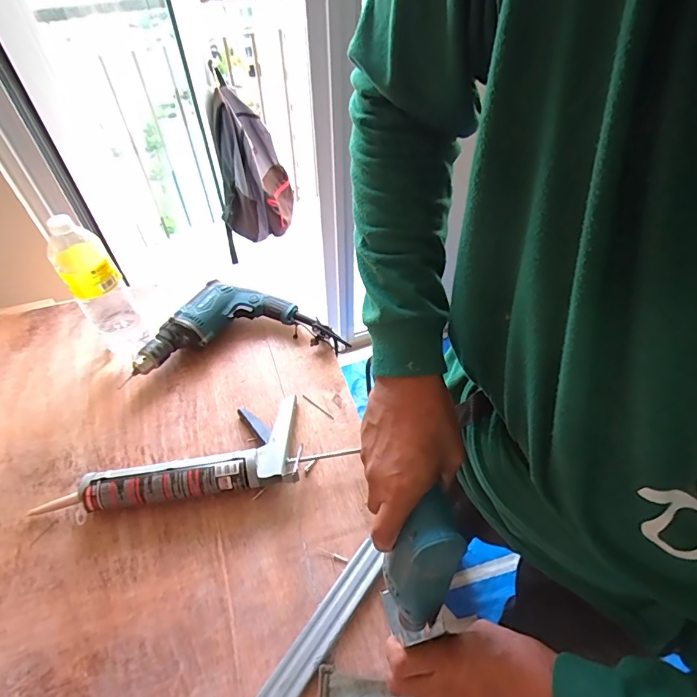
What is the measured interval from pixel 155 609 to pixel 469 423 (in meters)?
0.441

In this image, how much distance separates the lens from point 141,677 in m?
0.479

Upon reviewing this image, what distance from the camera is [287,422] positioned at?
653mm

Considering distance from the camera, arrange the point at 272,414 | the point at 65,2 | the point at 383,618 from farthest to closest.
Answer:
the point at 65,2, the point at 272,414, the point at 383,618

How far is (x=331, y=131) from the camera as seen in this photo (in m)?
1.065

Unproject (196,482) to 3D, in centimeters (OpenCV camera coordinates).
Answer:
(-20.6, 18.2, 58.2)

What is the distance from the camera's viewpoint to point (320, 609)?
51.3cm

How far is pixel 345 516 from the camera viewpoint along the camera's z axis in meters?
0.594

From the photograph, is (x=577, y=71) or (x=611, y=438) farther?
(x=611, y=438)

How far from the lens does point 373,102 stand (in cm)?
33.0

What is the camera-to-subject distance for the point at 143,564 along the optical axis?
0.554 m

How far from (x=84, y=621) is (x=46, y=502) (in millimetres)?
174

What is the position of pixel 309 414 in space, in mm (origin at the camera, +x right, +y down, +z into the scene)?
(-63, 107, 698)

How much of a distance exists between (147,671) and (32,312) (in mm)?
670

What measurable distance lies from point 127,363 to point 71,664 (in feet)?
1.428

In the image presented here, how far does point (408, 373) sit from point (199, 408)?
46.3cm

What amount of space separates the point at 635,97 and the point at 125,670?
66.2 cm

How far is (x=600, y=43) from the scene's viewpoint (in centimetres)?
16.9

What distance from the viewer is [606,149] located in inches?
6.76

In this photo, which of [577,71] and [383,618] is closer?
[577,71]

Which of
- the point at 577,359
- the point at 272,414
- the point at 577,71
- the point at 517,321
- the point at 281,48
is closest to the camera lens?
the point at 577,71

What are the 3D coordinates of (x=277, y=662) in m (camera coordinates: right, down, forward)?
(-0.081, 0.357, 0.489)
